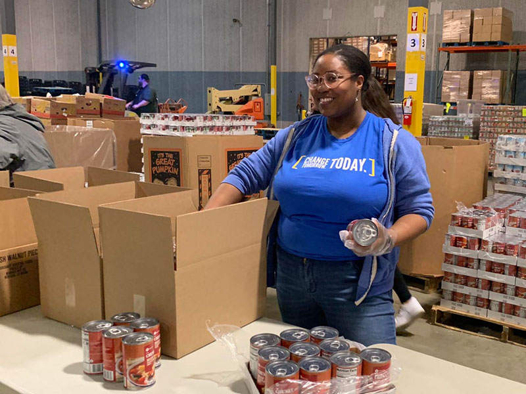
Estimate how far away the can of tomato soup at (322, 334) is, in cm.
140.1
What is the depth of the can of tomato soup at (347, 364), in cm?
120.7
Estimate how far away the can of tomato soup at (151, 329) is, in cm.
136.7
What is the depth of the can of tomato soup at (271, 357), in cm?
124.2
